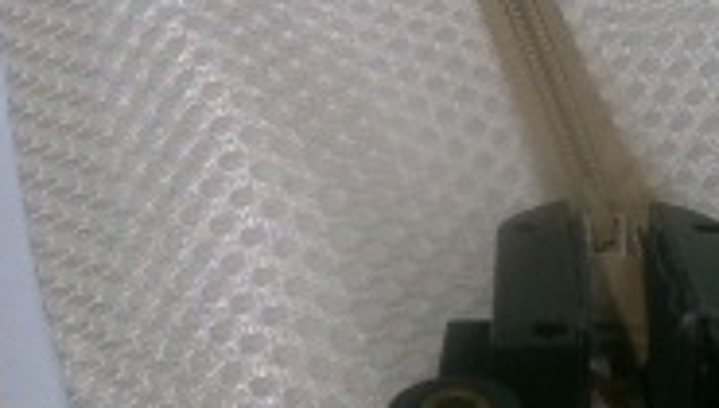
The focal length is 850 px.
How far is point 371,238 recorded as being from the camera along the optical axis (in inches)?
4.14

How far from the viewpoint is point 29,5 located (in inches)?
5.73

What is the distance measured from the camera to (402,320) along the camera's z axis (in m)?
0.10

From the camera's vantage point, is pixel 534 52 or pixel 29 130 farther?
pixel 29 130

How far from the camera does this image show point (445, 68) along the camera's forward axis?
116mm

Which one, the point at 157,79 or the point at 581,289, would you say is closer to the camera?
the point at 581,289

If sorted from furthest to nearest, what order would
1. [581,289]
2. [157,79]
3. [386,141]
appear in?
[157,79] > [386,141] > [581,289]

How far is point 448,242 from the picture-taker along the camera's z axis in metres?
0.10

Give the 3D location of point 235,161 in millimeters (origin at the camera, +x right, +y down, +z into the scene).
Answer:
(-17, -6, 130)

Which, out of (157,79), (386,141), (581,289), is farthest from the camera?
(157,79)

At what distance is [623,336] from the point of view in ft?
0.30

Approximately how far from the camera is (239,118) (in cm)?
13.2

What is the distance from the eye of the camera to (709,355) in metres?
0.07

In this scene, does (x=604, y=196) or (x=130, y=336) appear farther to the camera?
(x=130, y=336)

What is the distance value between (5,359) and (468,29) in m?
0.08

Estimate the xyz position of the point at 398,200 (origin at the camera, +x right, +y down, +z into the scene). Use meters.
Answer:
(0.005, 0.000, 0.107)

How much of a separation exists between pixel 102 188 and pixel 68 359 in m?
0.03

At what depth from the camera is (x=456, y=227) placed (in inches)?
4.06

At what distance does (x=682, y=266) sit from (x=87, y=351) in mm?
87

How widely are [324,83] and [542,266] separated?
48 mm

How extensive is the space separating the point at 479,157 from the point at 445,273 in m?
0.02

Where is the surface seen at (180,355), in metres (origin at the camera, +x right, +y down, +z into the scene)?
(-0.024, 0.022, 0.125)

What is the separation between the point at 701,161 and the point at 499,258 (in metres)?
0.04
